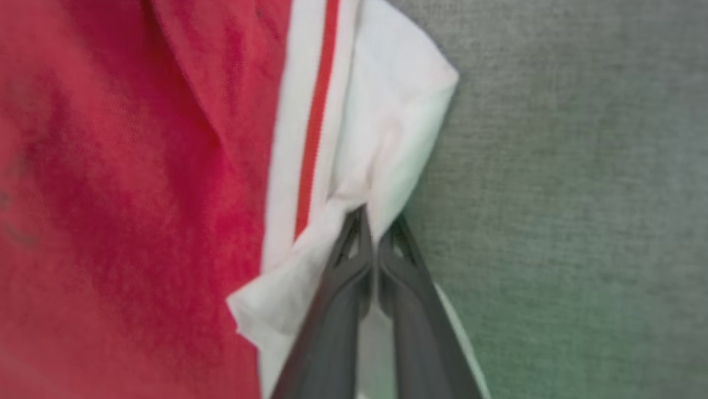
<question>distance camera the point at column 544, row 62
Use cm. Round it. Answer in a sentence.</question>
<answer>The point at column 544, row 62 appears at a camera distance of 8 centimetres.</answer>
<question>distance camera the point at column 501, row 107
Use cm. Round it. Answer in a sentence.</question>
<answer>The point at column 501, row 107 appears at a camera distance of 8 centimetres.</answer>
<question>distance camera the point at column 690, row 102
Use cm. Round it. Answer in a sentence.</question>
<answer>The point at column 690, row 102 appears at a camera distance of 7 centimetres.</answer>
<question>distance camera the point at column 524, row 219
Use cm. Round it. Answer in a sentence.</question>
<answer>The point at column 524, row 219 appears at a camera distance of 9 centimetres.</answer>
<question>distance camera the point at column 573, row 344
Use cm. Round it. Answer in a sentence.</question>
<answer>The point at column 573, row 344 appears at a camera distance of 9 centimetres.</answer>
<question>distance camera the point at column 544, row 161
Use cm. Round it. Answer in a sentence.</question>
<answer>The point at column 544, row 161 appears at a camera distance of 8 centimetres.</answer>
